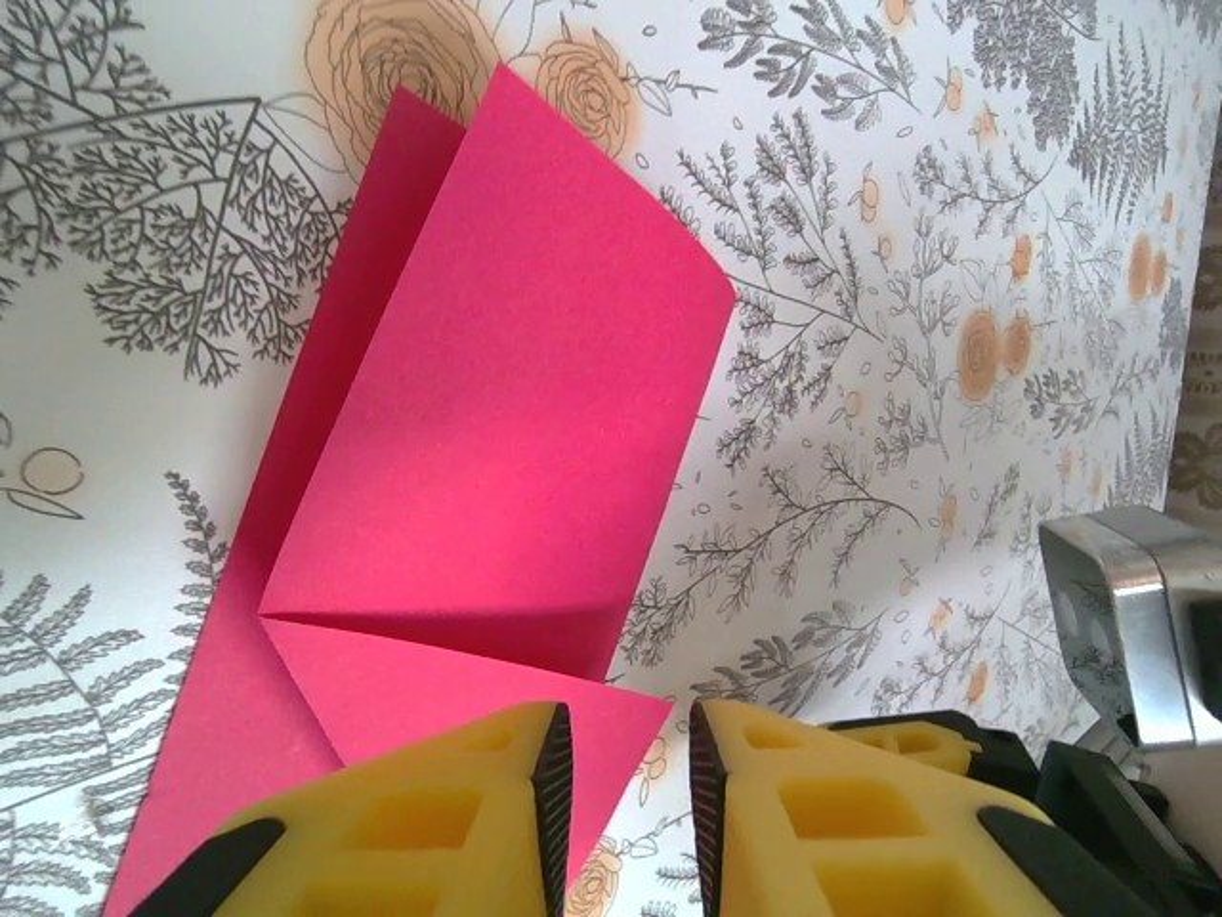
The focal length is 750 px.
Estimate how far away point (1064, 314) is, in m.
0.373
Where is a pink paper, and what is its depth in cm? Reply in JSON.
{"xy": [499, 467], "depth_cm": 15.4}
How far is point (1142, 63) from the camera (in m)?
0.399
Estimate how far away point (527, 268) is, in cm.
14.9
